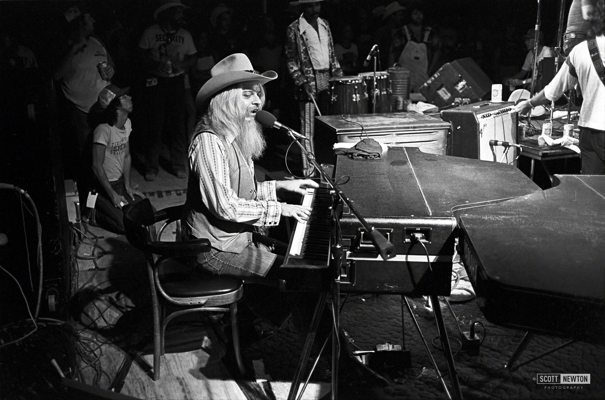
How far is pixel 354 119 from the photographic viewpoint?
453 centimetres

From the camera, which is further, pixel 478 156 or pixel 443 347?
pixel 478 156

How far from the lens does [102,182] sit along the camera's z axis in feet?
14.8

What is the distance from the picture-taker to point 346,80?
5.84 m

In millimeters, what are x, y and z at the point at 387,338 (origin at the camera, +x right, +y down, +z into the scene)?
(476, 774, 3064)

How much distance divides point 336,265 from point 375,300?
1602 mm

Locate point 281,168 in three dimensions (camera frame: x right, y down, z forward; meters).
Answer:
(-0.24, -0.36, 6.33)

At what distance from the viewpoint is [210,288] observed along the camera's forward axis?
101 inches

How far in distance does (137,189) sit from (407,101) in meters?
3.40

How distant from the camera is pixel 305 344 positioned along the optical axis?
89.2 inches

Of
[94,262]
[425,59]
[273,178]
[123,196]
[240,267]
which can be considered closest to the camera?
[240,267]

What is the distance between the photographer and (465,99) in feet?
20.9

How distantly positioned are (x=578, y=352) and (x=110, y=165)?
12.3 ft

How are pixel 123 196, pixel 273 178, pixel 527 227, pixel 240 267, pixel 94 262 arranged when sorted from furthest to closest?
1. pixel 273 178
2. pixel 123 196
3. pixel 94 262
4. pixel 240 267
5. pixel 527 227

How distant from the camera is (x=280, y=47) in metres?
7.03

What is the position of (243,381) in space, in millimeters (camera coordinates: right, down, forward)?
(-288, 888, 2691)

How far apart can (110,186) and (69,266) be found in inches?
51.5

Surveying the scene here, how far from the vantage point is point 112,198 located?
4.49 m

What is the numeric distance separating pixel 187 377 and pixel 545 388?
1727 mm

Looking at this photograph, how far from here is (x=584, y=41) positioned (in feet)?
9.34

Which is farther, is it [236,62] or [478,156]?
[478,156]

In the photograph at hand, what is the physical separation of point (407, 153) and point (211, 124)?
1.28 meters

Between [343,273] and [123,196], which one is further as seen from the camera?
[123,196]
